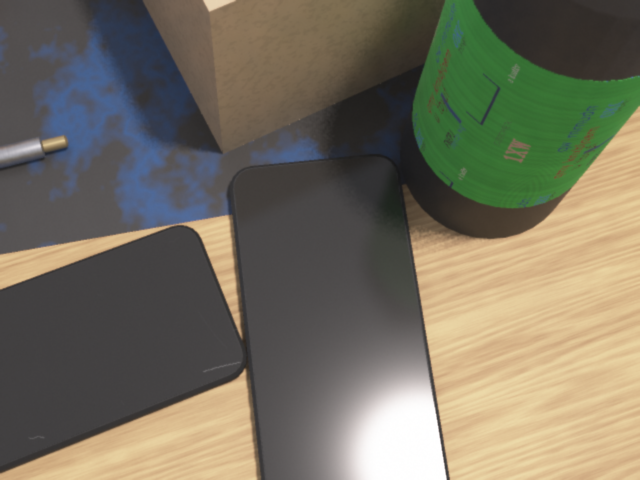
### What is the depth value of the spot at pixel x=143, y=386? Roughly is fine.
403 mm

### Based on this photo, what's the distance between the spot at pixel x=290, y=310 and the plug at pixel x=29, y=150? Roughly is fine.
131 mm

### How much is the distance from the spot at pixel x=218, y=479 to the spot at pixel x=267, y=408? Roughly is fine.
34 mm

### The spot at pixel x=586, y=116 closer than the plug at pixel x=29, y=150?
Yes

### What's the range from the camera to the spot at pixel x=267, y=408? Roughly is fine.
402 mm

